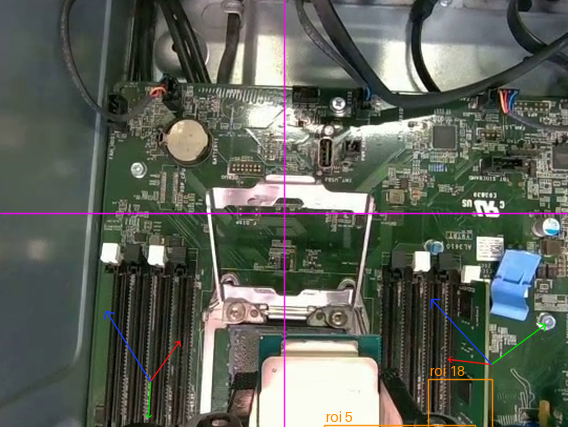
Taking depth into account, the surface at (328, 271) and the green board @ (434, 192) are 6.3 cm apart.
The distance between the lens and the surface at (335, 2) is 22.1 cm.
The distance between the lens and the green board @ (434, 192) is 19.6 cm.
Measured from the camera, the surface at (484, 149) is 19.8 cm away.
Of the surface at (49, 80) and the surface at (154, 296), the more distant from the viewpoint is the surface at (154, 296).
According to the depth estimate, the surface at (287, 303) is 18.8 cm from the camera.
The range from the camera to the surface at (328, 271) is 19.4 cm.
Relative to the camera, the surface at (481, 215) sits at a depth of 19.5 cm.
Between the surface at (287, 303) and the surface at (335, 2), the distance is 15.8 cm.
